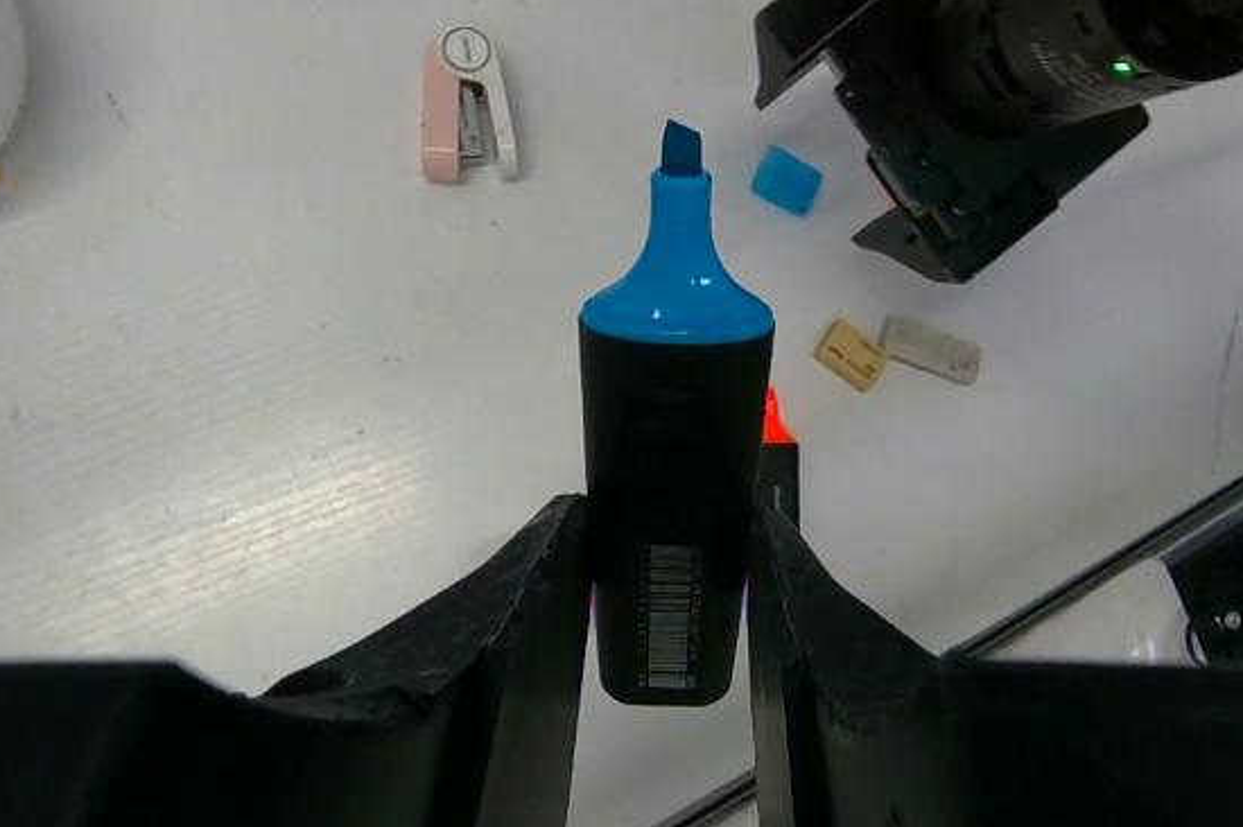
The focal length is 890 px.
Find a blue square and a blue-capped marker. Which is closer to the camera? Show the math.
Blue square: pixel (787, 179), depth: about 44.4 cm
Blue-capped marker: pixel (676, 337), depth: about 12.0 cm
Comparison: 12.0 < 44.4
Closer to the camera: blue-capped marker
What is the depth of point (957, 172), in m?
0.304
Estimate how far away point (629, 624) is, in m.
0.148
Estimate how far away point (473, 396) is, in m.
0.397
